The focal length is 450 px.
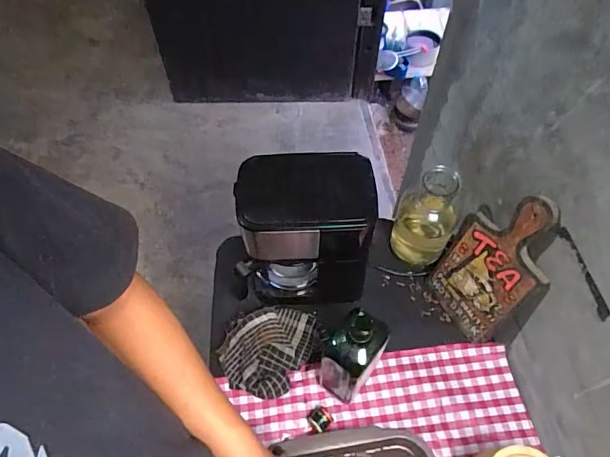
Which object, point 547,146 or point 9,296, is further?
point 547,146

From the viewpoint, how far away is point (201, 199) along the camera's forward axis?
1.895 meters

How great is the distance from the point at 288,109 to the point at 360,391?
5.595 feet

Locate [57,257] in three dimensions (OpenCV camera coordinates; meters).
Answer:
(-0.162, 0.019, 0.293)

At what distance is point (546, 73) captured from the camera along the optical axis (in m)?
0.609

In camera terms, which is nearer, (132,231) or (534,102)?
(132,231)

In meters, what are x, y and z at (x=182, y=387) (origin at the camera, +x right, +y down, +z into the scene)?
(-0.119, 0.154, 0.435)

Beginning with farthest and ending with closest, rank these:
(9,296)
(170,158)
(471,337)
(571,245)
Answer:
(170,158) → (471,337) → (571,245) → (9,296)

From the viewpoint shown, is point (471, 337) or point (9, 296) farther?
point (471, 337)

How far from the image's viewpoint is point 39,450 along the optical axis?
8.45 inches

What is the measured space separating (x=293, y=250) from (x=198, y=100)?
173.9 cm

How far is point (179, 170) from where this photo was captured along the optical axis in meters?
1.967

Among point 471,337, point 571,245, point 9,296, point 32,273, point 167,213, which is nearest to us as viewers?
point 9,296

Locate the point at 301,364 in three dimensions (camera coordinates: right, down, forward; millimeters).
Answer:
(-6, 220, 730)

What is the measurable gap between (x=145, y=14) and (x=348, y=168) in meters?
1.907

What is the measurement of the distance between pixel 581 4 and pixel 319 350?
23.32 inches

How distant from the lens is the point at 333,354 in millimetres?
605

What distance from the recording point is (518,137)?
0.680 m

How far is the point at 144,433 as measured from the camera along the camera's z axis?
0.305 meters

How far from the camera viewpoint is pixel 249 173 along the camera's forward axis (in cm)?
64.4

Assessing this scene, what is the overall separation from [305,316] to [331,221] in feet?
0.731

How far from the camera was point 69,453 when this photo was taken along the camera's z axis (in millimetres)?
233

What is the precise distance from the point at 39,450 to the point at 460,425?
25.45 inches
